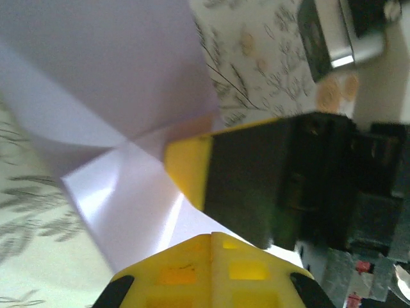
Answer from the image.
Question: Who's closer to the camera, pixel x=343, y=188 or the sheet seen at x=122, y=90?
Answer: pixel x=343, y=188

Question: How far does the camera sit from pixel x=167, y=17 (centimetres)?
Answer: approximately 12.9 centimetres

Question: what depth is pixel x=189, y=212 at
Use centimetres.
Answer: approximately 15.9 centimetres

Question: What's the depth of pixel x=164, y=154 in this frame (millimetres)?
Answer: approximately 141 millimetres

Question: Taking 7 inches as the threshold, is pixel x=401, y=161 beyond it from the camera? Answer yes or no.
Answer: no

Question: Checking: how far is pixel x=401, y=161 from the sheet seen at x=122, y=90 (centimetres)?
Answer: approximately 11.6 centimetres

